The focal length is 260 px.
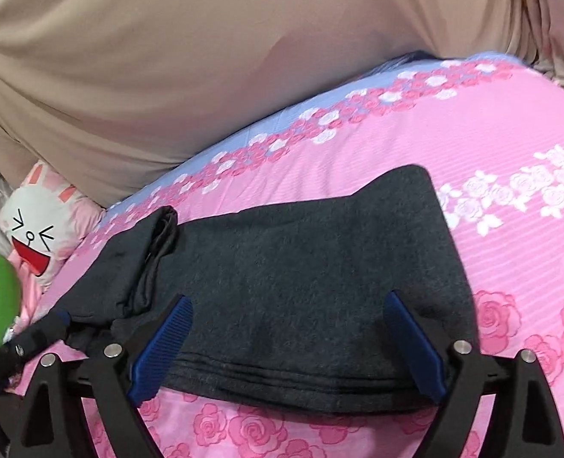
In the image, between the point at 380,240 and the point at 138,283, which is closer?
the point at 380,240

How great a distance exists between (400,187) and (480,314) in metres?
0.103

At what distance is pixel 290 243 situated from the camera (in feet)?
0.659

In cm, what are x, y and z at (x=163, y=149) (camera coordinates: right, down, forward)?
(-28.9, -19.2, 57.5)

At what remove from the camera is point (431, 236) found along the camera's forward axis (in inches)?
5.34

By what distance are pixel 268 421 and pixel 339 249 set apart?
0.393 feet

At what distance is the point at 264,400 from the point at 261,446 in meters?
0.031

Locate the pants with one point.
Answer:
(310, 284)

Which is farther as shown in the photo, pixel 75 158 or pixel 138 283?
pixel 75 158

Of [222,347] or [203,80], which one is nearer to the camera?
[222,347]

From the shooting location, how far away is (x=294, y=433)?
0.368 ft

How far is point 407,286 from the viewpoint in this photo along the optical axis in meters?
0.125

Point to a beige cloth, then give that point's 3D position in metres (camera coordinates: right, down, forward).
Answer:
[202,49], at (-0.139, -0.307, 0.361)

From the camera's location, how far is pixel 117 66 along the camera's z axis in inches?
14.13

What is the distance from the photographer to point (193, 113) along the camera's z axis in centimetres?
47.8

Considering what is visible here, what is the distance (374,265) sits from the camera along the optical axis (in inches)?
5.83

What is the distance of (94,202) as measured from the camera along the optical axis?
2.424 ft

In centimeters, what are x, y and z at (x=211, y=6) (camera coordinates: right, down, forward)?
(-11.9, -35.9, 29.9)

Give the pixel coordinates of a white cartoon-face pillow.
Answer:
[38,237]

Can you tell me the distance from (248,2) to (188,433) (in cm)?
53.0
